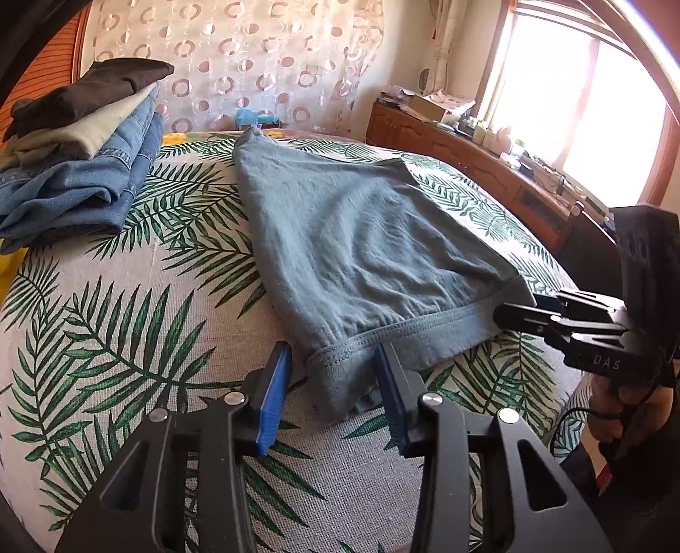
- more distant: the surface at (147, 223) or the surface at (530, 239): the surface at (530, 239)
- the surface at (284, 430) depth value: 3.9 in
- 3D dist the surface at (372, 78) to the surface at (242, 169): 82.5 in
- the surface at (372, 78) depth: 62.5 in
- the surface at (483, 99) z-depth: 50.3 in
